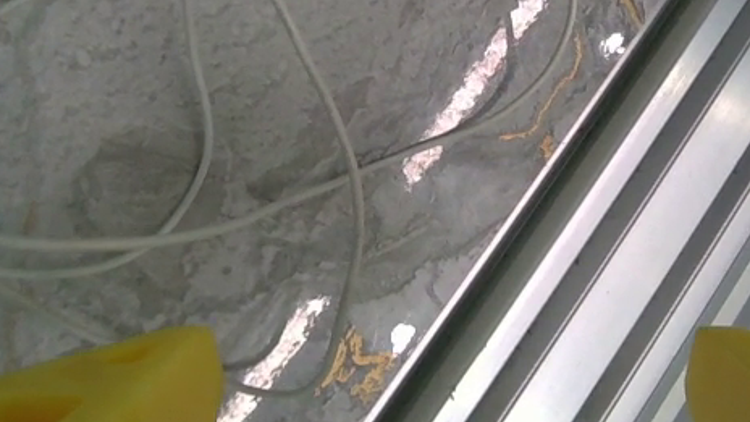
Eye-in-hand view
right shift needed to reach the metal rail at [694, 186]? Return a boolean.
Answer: true
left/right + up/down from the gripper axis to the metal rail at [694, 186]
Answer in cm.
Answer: right by 7.1, then down by 2.5
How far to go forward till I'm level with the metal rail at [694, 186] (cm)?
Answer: 9.2
